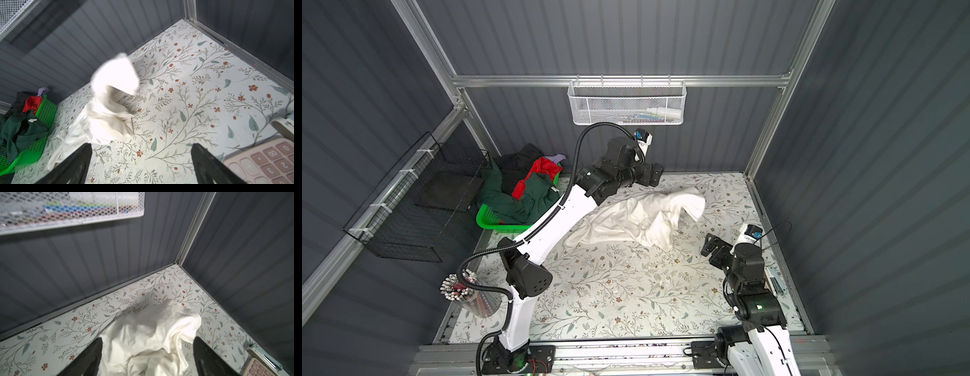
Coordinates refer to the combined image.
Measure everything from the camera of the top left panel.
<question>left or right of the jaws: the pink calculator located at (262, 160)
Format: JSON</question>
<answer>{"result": "right"}</answer>
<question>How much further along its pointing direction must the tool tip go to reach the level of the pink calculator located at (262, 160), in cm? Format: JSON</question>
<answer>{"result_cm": 4.5}</answer>
